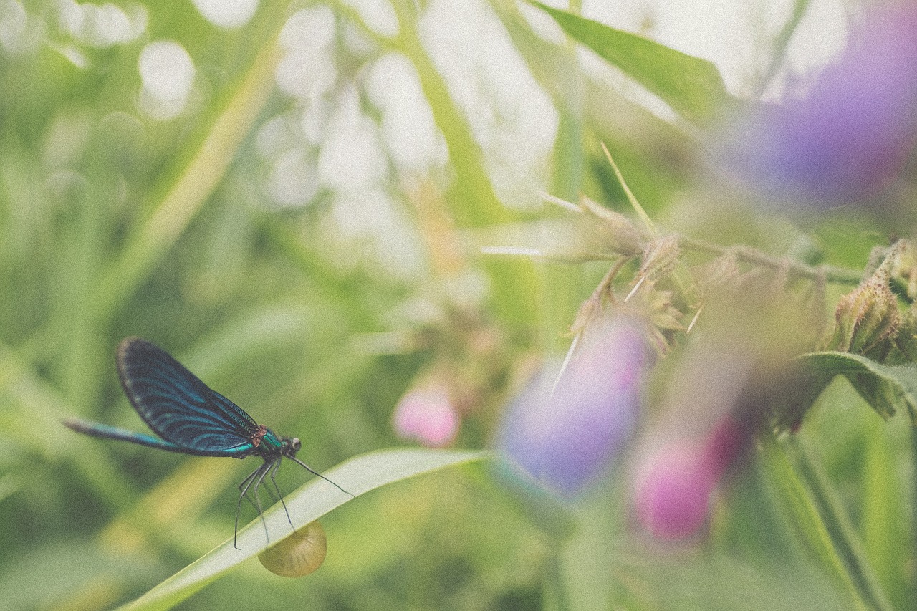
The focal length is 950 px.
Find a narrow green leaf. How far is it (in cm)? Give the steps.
Position in the image: (190, 183)
Edges: (99, 319), (278, 23)
Apparent span = √((278 − 99)² + (319 − 23)²) = 346 px
Real span ≈ 8.9 cm
Distance from the camera = focal length × real span ÷ apparent span = 950 × 8.9 ÷ 346 = 24.4 cm
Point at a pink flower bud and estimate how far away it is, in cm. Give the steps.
Position in the image: (685, 480)
Edges: (645, 528), (736, 421)
Apparent span = √((736 − 645)² + (528 − 421)²) = 140 px
Real span ≈ 1.9 cm
Distance from the camera = focal length × real span ÷ apparent span = 950 × 1.9 ÷ 140 = 12.9 cm
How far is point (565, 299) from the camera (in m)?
0.146
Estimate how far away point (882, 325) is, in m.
0.101
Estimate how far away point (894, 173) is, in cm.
12.0
